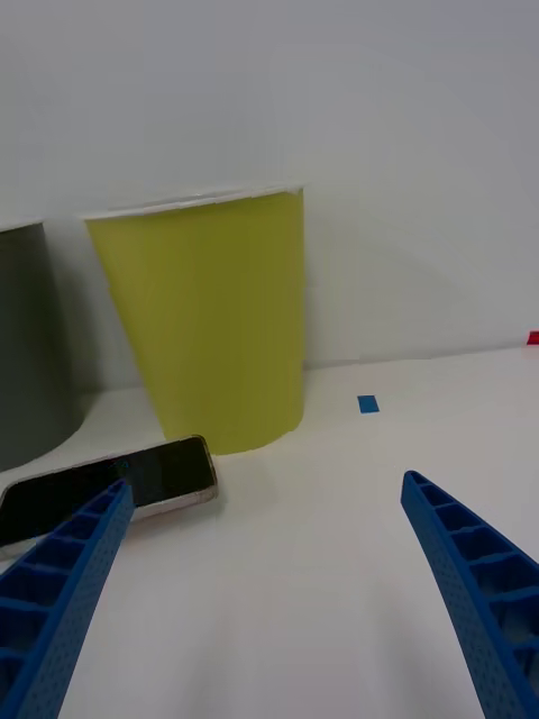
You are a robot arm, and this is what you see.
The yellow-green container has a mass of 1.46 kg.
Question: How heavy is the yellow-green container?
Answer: 1.46 kg

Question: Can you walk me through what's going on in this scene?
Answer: A pair of blue gripper fingers reaches in over a white surface that meets a plain white wall. On the left are a dark grey container, a yellow-green one and a flat black object that looks like a phone. A small blue square lies on the surface, and a bit of something red peeks in at the right edge.

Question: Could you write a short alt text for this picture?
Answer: A gripper reaches over a white surface toward a phone-like object and two tapered containers against a white wall.

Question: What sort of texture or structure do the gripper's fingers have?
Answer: They have a ribbed structure, with a row of crossbars and open gaps between them.

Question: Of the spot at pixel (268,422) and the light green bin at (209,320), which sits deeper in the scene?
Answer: The spot at pixel (268,422)

